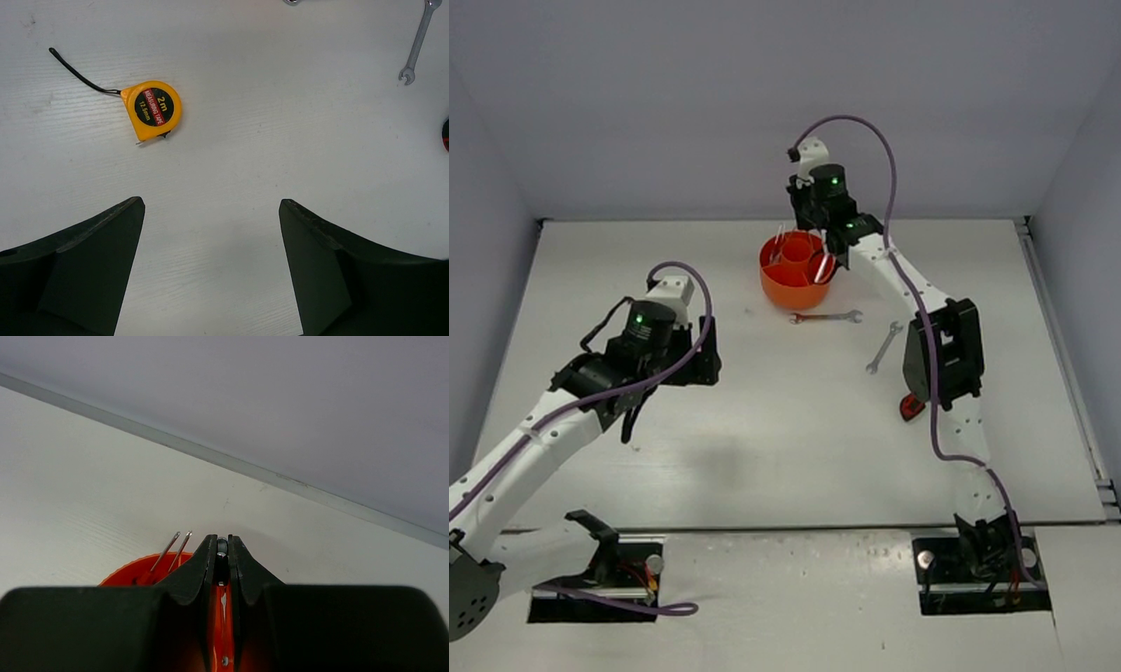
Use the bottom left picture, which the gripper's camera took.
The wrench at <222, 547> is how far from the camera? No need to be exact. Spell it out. One hundred twenty-five millimetres.
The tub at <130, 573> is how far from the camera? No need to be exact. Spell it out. Two hundred nine millimetres.
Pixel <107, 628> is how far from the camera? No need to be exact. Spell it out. Thirty-one millimetres.
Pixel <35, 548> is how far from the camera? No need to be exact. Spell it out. Two hundred ninety-nine millimetres.
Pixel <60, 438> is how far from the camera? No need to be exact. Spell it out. Three hundred forty-six millimetres.
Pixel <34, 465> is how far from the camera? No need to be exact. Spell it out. Three hundred thirty-two millimetres.
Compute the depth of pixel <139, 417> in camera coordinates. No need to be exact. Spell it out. Three hundred fifty-nine millimetres.
